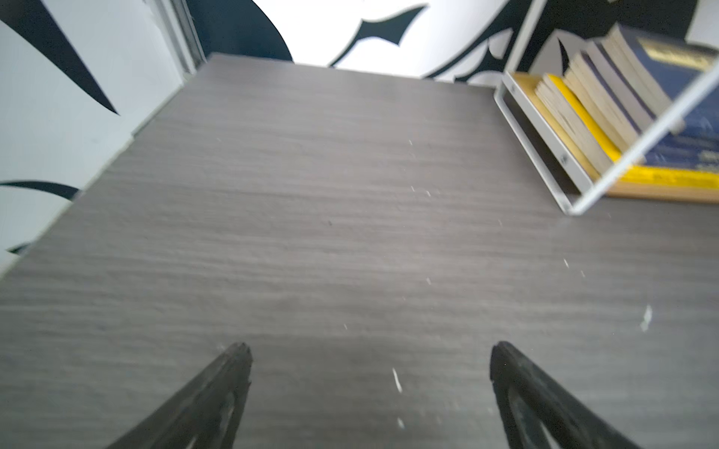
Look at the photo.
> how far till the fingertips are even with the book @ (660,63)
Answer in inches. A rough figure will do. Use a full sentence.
The forward distance from the fingertips along the gripper's axis to the book @ (660,63) is 8 in.
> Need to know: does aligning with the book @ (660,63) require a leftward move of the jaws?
no
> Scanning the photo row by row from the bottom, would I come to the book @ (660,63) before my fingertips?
No.
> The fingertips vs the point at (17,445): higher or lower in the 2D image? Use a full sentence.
The fingertips are higher in the 2D image.
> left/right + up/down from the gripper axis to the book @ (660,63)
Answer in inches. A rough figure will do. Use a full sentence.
The in-plane displacement from the gripper axis to the book @ (660,63) amounts to 10 in right and 4 in up.
